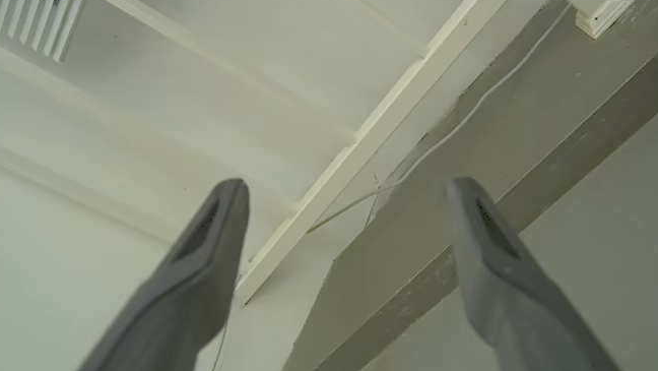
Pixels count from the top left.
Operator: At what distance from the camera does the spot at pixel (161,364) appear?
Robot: The spot at pixel (161,364) has a depth from the camera of 7.1 cm.
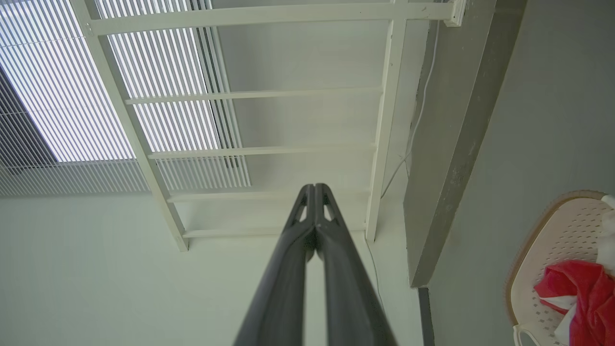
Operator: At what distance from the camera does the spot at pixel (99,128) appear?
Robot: The spot at pixel (99,128) has a depth from the camera of 103.7 cm.
